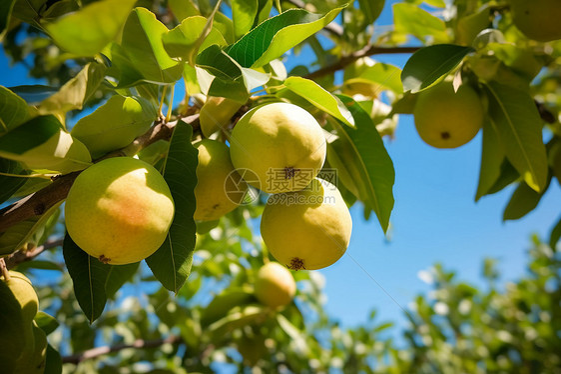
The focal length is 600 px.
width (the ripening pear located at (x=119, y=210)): 6.9 centimetres
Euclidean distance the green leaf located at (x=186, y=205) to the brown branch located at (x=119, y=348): 37.2 centimetres
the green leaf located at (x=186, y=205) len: 11.8 centimetres
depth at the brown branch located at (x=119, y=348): 71.9 centimetres
